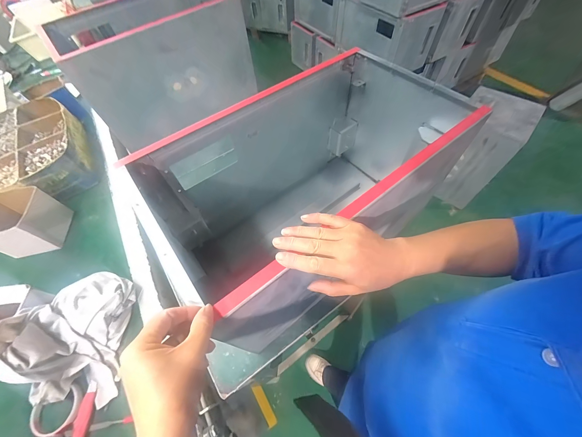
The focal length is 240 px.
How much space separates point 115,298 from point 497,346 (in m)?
0.625

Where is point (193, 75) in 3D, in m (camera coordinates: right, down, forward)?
(-0.320, -0.470, 0.807)

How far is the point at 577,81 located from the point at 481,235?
2.357 m

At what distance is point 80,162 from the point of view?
74.0cm

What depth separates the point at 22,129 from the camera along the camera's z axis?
0.769 metres

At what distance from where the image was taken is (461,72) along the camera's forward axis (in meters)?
1.786

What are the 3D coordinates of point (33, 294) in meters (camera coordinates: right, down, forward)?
(-0.521, 0.154, 0.496)

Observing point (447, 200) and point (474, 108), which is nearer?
point (474, 108)

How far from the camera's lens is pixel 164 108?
0.772m

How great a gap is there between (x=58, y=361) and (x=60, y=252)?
1.054ft

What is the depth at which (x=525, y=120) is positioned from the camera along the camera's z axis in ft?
3.594

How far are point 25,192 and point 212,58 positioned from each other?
2.185 ft

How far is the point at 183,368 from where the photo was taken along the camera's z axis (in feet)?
0.606

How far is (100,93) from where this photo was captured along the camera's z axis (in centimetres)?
66.2

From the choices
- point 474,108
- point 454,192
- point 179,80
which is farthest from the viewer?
point 454,192

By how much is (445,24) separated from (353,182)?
114.3cm

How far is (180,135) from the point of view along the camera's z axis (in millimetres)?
405

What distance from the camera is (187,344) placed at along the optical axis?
0.199 m

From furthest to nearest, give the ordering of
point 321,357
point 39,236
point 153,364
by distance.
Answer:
point 321,357 > point 39,236 > point 153,364

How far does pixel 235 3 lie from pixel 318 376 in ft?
4.550

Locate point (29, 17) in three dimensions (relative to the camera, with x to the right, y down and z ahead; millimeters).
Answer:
(-1466, -1128, 1372)

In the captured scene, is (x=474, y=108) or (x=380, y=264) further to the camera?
(x=474, y=108)

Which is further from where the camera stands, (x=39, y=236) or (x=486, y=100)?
(x=486, y=100)
